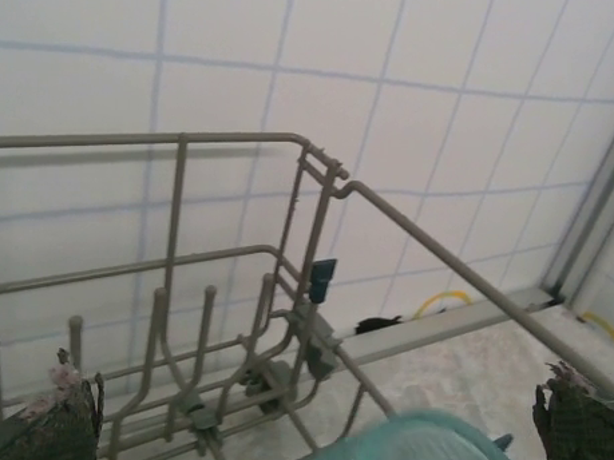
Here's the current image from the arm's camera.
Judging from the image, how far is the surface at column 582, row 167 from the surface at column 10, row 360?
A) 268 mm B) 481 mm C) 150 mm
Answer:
B
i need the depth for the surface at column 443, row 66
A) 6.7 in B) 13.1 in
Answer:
B
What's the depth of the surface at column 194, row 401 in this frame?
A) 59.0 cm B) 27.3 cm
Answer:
B
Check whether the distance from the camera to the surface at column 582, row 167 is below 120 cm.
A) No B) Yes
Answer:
B
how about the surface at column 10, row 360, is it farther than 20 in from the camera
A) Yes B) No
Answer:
B
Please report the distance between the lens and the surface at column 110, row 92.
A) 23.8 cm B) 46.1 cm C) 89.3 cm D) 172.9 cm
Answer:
A
